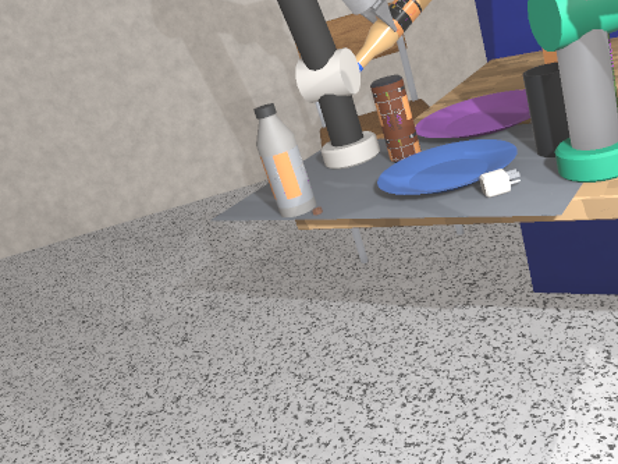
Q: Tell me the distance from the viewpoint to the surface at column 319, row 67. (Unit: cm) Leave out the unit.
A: 105.5
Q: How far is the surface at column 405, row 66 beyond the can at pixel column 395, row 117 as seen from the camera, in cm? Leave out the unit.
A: 153.1
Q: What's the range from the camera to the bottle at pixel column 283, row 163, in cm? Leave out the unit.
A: 92.6
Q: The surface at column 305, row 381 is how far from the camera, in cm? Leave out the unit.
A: 183.8
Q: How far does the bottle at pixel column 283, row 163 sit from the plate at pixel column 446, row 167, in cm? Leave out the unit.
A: 23.9
